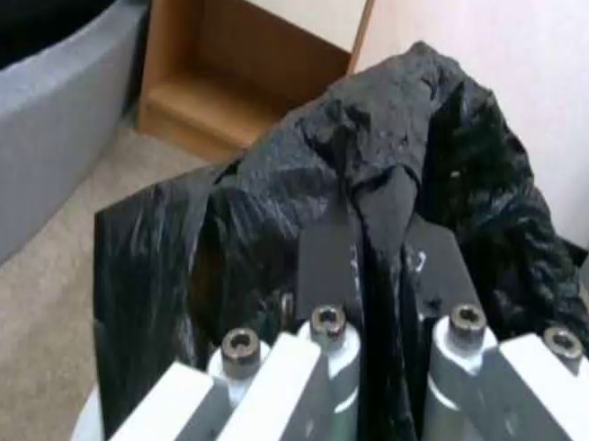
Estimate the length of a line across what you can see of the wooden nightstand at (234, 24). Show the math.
True size ≈ 40.6 cm
Edges: (151, 13), (362, 42)
Size in the image = sqrt((362 - 151)^2 + (42 - 13)^2) = 213 px
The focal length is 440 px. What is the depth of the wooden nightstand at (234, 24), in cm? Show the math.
Depth = focal length * true size / size in the image = 440 * 40.6 / 213 = 83.9 cm
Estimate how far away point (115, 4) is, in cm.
81.5
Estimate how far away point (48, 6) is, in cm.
62.5
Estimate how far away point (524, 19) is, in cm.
111.6
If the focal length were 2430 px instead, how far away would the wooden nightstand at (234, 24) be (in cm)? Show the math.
Depth = focal length * true size / size in the image = 2430 * 40.6 / 213 = 463.2 cm
